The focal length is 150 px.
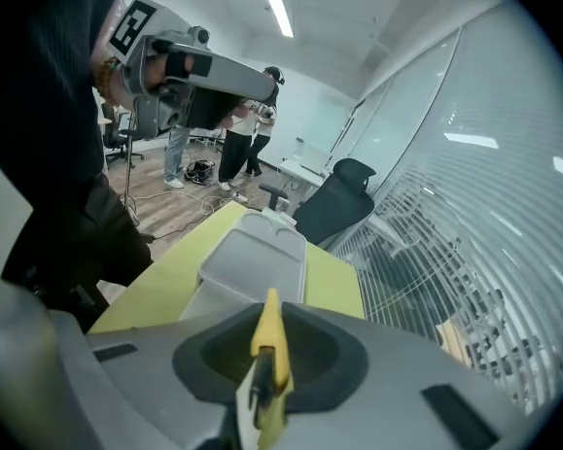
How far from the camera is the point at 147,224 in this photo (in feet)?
3.46

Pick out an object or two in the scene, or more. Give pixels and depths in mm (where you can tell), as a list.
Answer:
- box (252, 262): 282 mm
- knife (269, 342)

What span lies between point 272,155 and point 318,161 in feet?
7.12

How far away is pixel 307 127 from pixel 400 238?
10.989 feet

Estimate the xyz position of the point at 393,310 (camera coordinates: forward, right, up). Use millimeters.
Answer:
(350, 347, -257)

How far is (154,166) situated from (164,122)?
2485 mm

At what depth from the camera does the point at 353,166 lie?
83.4cm

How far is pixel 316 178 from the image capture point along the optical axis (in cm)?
139.8

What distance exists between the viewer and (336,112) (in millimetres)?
2726

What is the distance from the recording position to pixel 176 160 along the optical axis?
1.53 metres

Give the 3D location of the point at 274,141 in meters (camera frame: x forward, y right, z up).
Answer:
(3.178, -0.142, 1.956)

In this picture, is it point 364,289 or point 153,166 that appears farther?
point 153,166

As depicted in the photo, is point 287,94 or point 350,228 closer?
point 350,228

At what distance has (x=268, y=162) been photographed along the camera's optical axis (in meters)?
3.41

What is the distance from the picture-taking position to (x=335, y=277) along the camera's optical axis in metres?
0.49

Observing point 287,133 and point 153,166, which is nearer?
point 153,166

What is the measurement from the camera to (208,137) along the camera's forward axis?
288.1 cm

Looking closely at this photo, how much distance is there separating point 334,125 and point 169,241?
3.68 m
